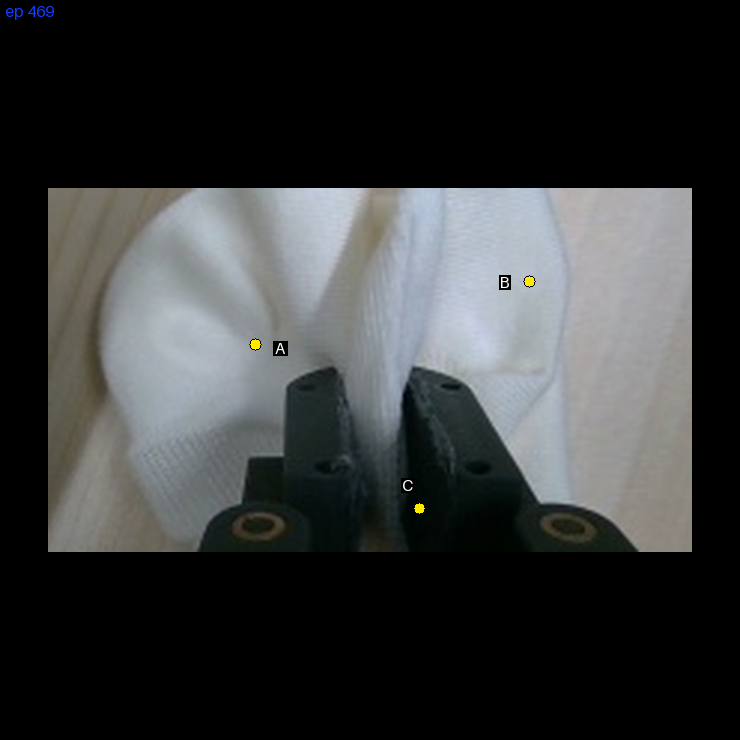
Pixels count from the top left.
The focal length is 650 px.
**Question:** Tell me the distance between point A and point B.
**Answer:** 0.048 meters

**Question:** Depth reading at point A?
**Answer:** 0.097 meters

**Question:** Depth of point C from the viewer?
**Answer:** 0.085 meters

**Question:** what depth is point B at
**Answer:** 0.112 meters

